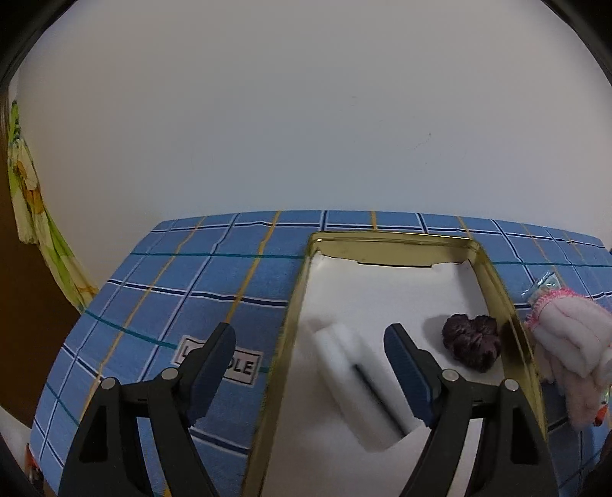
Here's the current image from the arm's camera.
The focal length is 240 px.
Query: Depth ordering question: point column 158, row 243 in front of point column 421, row 321 relative to the camera? Answer yes or no.
Result: No.
Query: Point column 439, row 101 is how far from the camera, in cm?
Result: Roughly 23.5 centimeters.
Query: Point column 245, row 397 to point column 202, row 306, how far, in cm?
Result: Roughly 12.6 centimeters.
Query: Give me the range from the camera to point column 127, row 312. In cm, please.
Result: Roughly 25.4 centimeters.
Query: What's the distance from my viewpoint to point column 485, row 207, in cm?
Result: Roughly 32.3 centimeters.
